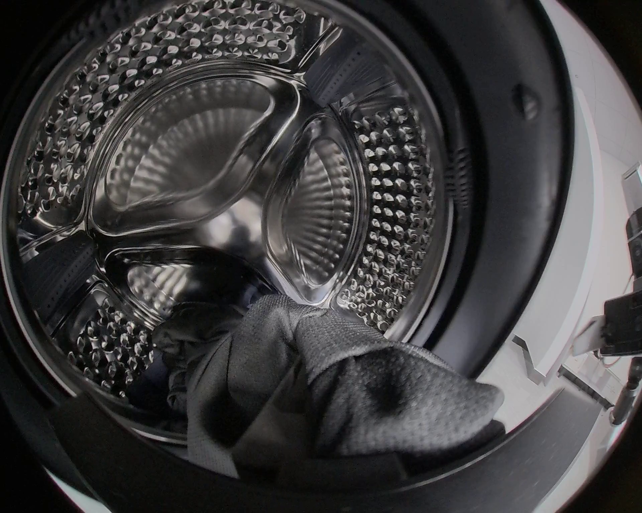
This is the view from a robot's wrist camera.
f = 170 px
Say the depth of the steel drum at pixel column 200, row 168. 18.3 centimetres.
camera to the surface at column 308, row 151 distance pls 25.9 centimetres.
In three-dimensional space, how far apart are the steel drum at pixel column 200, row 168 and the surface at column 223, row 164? 3.2 centimetres.
